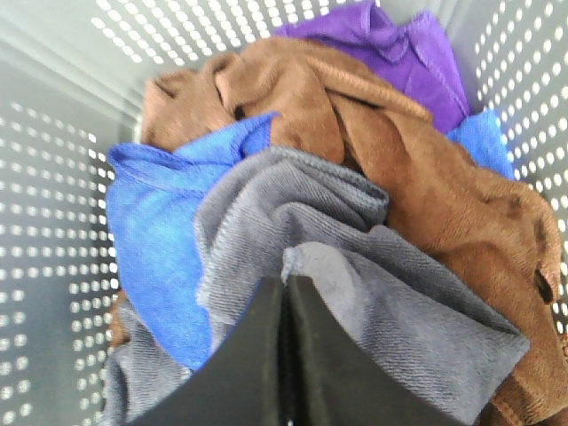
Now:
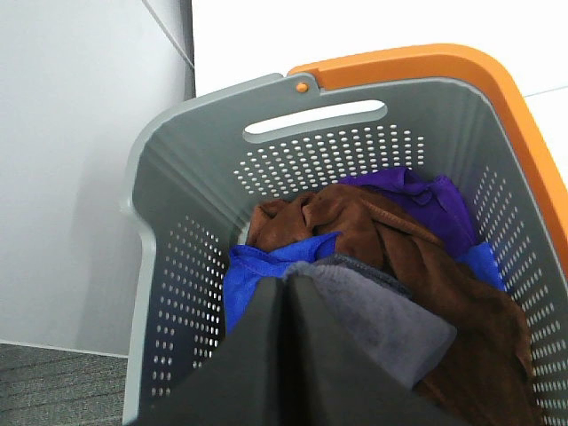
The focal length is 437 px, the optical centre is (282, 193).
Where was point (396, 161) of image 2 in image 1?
out of view
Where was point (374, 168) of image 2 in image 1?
[324, 6]
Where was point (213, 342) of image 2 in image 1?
[108, 283]
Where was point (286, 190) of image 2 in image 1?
[192, 52]
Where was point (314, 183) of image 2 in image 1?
[234, 38]
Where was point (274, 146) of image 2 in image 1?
out of view
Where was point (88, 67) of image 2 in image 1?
out of view
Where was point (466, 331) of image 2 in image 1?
[471, 247]
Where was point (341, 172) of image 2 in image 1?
[273, 16]
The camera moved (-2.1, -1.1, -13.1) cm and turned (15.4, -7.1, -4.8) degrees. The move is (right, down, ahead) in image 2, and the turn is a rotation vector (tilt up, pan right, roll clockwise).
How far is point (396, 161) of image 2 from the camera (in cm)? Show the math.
Match in image 1: out of view, so can't triangulate
Depth by eye ~ 39.8 cm
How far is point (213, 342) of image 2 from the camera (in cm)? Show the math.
Match in image 1: (108, 283)
Lens distortion: small
With the camera's turn undone = (108, 283) rotated by (-15.4, 7.1, 4.8) degrees = (143, 395)
Disparity in x = 143 - 213 = -70 px
Pixels from centre = 143 - 282 = -139 px
Depth = (focal length * move right - pixels from centre * move ahead) / disparity = (437 * (-2.1) - (-139) * (-13.1)) / (-70) = (-917.7 - 1820.9) / (-70) = -2738.6 / (-70) = 39.1 cm
